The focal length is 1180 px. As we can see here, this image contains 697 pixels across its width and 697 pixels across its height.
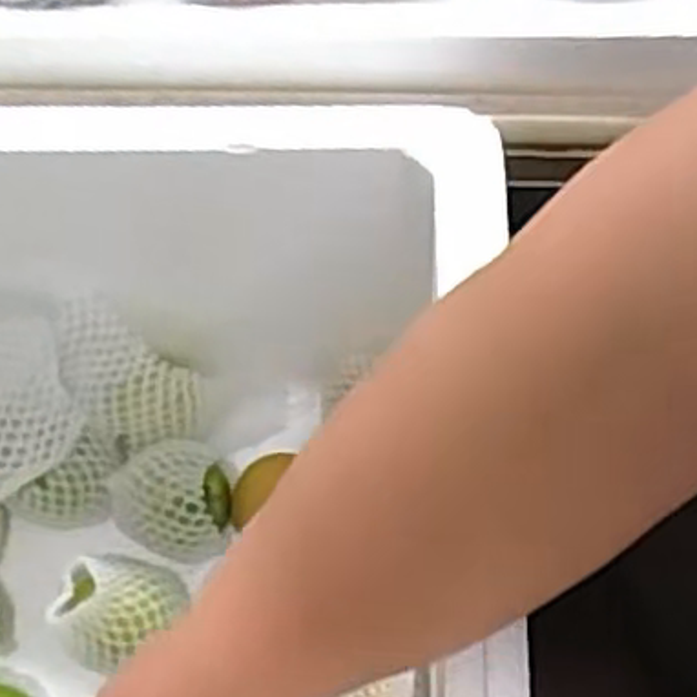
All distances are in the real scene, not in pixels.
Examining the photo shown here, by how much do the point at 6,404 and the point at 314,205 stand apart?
17.2 cm

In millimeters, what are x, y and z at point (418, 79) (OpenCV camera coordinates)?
(29, -110, 493)

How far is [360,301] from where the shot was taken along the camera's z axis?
550mm

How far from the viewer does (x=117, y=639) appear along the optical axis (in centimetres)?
52.4

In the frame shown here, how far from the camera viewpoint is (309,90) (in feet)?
1.65

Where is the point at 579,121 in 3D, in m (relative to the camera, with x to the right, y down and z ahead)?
(0.094, -0.091, 0.479)

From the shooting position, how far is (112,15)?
50.2cm

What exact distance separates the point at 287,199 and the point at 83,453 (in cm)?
17.1

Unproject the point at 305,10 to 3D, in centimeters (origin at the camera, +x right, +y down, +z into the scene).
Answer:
(-1.6, -13.5, 48.8)

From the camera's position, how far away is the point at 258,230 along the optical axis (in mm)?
504

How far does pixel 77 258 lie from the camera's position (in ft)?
1.73

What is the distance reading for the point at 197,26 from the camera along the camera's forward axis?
495 millimetres

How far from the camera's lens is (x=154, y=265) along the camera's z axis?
0.53 metres

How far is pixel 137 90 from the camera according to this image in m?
0.51

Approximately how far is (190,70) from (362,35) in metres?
0.07

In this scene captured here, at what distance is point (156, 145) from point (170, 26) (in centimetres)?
6.4

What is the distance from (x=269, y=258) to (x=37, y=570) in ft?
0.65
